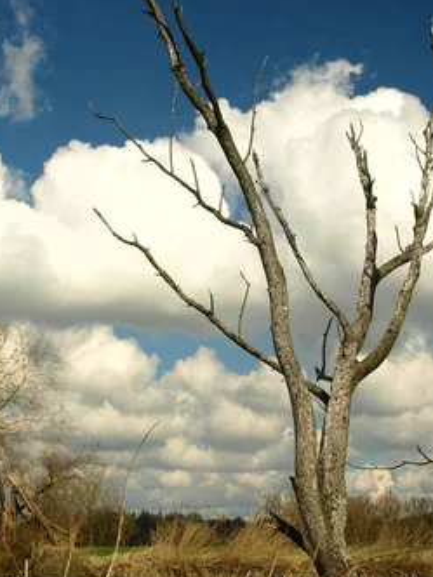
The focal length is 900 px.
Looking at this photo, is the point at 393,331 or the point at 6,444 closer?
the point at 393,331

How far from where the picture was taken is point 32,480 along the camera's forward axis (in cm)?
2515

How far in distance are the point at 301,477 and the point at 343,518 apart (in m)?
0.26

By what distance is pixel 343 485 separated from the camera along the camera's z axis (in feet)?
13.6

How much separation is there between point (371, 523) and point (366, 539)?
1.28ft

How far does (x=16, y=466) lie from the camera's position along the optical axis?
26792mm

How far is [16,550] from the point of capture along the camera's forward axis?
880 inches

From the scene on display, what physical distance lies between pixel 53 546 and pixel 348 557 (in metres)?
19.2

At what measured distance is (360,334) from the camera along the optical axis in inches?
174

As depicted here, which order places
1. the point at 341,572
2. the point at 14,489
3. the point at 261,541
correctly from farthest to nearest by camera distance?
the point at 14,489, the point at 261,541, the point at 341,572

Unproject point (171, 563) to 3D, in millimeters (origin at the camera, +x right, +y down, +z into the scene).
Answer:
(-1032, 6272, 20516)

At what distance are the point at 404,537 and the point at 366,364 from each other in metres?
15.8

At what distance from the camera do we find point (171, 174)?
4.50 metres

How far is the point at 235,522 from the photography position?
2163 centimetres

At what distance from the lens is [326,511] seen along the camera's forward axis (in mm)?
4047

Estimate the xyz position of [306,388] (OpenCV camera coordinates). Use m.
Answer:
(0.42, 0.47, 4.25)

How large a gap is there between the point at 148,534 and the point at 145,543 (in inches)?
35.6

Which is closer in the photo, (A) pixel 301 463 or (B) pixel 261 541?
(A) pixel 301 463

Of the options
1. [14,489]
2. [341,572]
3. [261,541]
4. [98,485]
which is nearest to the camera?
[98,485]

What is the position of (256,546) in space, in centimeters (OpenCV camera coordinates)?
(85, 555, 1942)

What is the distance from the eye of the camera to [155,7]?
4.40 meters

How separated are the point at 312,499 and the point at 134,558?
17.6 metres

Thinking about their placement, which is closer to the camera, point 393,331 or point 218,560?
point 393,331
